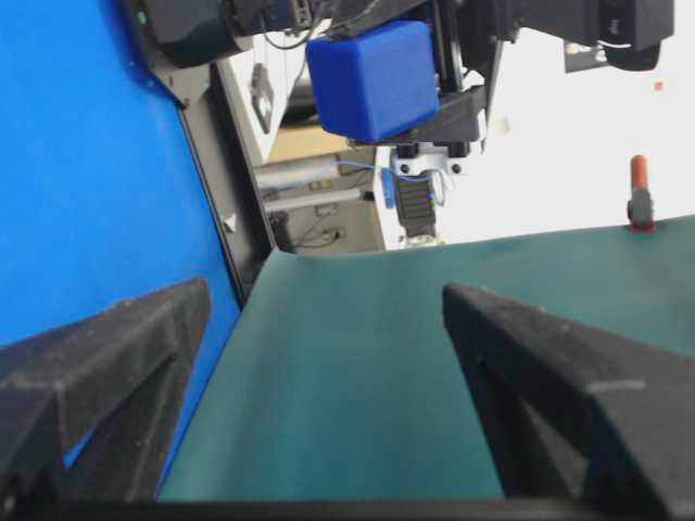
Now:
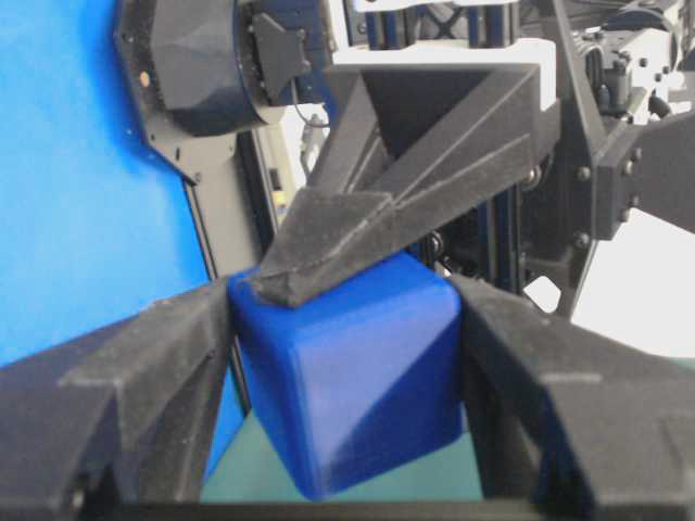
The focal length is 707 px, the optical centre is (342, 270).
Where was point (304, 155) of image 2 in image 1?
[256, 100]
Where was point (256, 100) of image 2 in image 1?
[233, 30]
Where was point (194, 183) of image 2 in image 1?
[185, 107]
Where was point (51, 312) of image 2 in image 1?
[97, 200]
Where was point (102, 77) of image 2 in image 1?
[109, 16]
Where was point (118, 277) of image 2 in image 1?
[139, 179]
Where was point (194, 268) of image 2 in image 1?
[191, 180]
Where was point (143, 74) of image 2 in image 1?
[140, 13]
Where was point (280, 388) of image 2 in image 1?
[354, 70]
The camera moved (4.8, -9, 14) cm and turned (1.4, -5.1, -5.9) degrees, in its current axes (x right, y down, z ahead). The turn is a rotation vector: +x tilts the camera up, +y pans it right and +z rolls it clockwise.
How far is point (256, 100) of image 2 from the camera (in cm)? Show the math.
Match in image 1: (233, 30)
Lens distortion: small
Without the rotation = (233, 30) rotated by (-1.4, 5.1, 5.9) degrees = (321, 44)
Disparity in x = 321 - 256 = 65 px
Pixels from centre = 321 - 342 = -21 px
Depth = (focal length * move right - pixels from centre * move ahead) / disparity = (707 * 4.8 - (-21) * 14) / 65 = (3393.6 - (-294)) / 65 = 3687.6 / 65 = 56.7 cm
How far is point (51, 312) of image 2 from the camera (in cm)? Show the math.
Match in image 1: (97, 200)
Lens distortion: small
Without the rotation = (97, 200) rotated by (-1.4, 5.1, 5.9) degrees = (173, 198)
Disparity in x = 173 - 51 = 122 px
Pixels from centre = 173 - 342 = -169 px
Depth = (focal length * move right - pixels from centre * move ahead) / disparity = (707 * 4.8 - (-169) * 14) / 122 = (3393.6 - (-2366)) / 122 = 5759.6 / 122 = 47.2 cm
